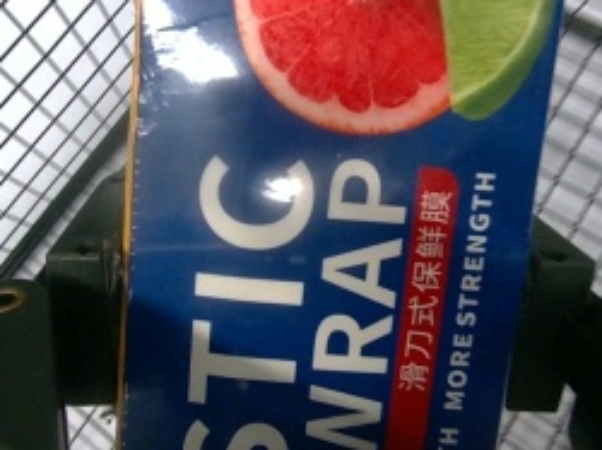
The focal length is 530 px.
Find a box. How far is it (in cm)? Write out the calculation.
Position in the image: (345, 58)
Edges: (131, 175), (533, 189)
Apparent size = √((533 - 131)² + (189 - 175)²) = 402 px
Actual size ≈ 4.5 cm
Distance = focal length · actual size / apparent size = 530 · 4.5 / 402 = 5.9 cm
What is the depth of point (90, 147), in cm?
22.0
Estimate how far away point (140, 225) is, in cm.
6.1
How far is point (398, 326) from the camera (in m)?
0.062
